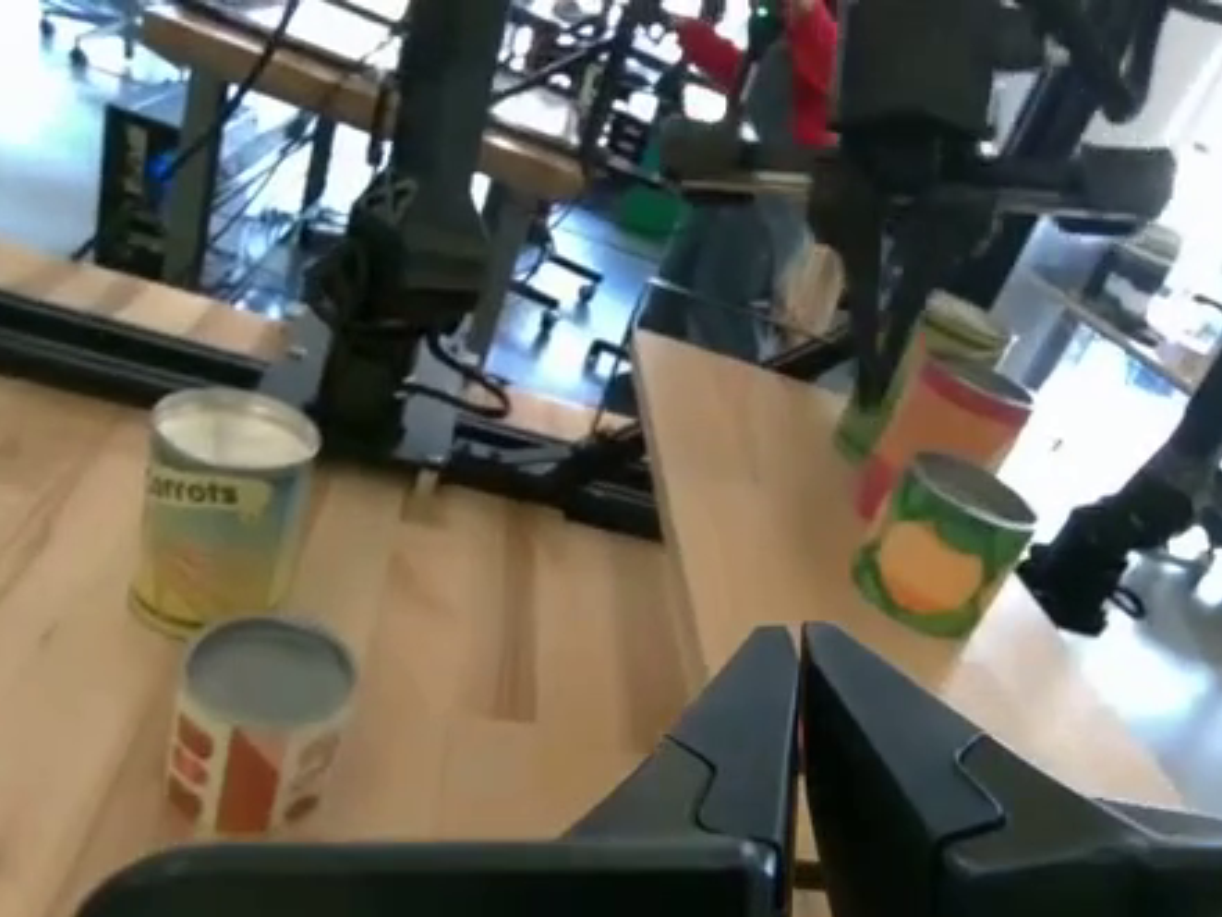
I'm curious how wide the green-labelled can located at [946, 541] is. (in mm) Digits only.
58
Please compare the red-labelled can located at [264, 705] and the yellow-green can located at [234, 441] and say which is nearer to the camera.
red-labelled can
